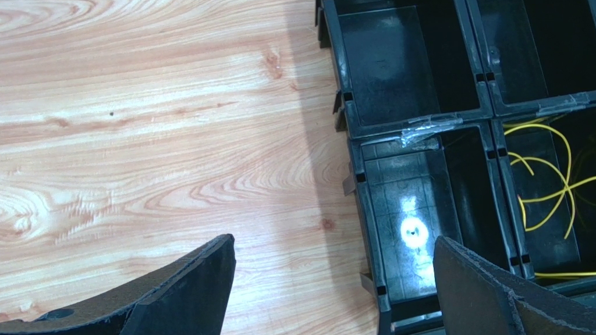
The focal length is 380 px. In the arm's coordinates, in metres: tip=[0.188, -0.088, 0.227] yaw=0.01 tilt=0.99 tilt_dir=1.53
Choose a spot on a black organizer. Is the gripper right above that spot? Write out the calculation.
Black organizer: at (466, 60)
Spot straight below the gripper: (316, 243)
Offset right in the picture ~ 0.121 m
Offset up in the picture ~ 0.154 m
Picture right, in the arm's axes = (cos(yaw), sin(yaw)) = (cos(0.01), sin(0.01)) = (1.000, 0.010)
Picture up, in the arm's axes = (-sin(yaw), cos(yaw)) = (-0.010, 1.000)
Move = offset right * picture right + offset up * picture up = 0.121 * (1.000, 0.010) + 0.154 * (-0.010, 1.000) = (0.119, 0.155) m
New position = tip + move = (0.188, -0.088) + (0.119, 0.155) = (0.307, 0.067) m
Distance to move = sqrt(0.119**2 + 0.155**2) = 0.195 m
Lined up (within 0.02 m)? 0.195 >= 0.02, so no
